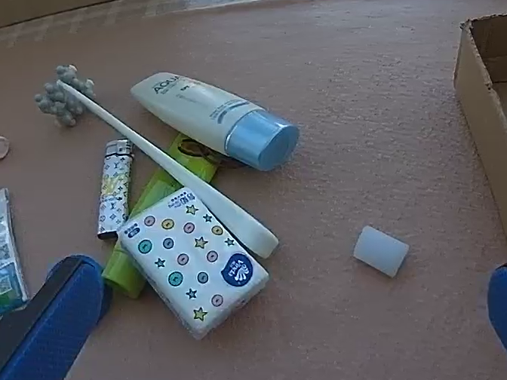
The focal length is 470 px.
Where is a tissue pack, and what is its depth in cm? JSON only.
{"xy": [194, 262], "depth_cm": 24.2}
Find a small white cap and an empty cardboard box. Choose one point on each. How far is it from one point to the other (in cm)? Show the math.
Small white cap: pixel (379, 248), depth ~ 26.0 cm
Empty cardboard box: pixel (485, 124), depth ~ 27.2 cm
Gap in the image plane ~ 10.0 cm
Depth gap = 27.2 - 26.0 = 1.2 cm
Straight-line distance = sqrt(gap in the image plane**2 + depth gap**2) = sqrt(10.0**2 + 1.2**2) = 10.1 cm
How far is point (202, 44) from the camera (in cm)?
41.4
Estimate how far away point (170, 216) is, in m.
0.256
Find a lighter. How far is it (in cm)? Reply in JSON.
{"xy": [113, 186], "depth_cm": 31.5}
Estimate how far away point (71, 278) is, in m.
0.091
